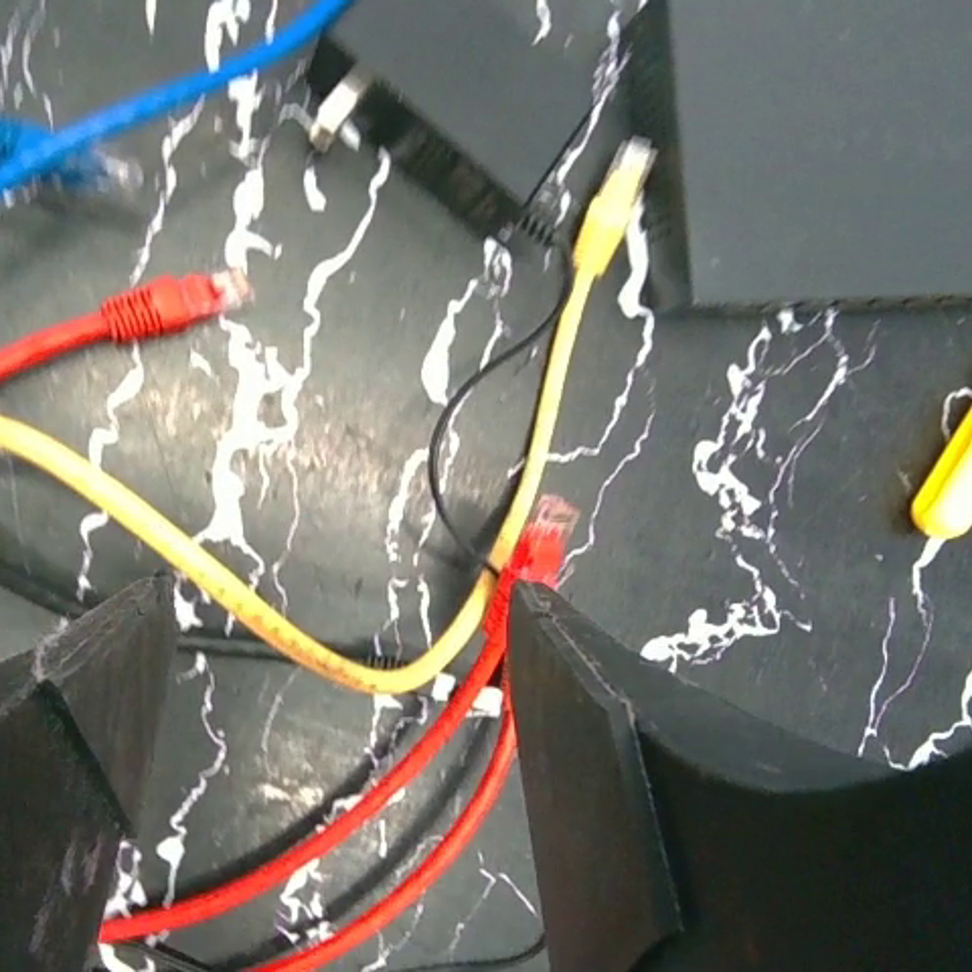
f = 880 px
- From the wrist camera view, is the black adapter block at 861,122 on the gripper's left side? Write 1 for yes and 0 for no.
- 0
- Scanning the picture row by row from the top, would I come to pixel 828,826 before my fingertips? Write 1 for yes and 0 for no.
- 0.
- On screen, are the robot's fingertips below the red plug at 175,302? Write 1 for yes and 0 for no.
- 1.
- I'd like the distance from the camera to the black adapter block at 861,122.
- 28.1 cm.
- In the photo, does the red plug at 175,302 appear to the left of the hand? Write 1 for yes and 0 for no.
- 1
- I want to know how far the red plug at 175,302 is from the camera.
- 24.5 cm.
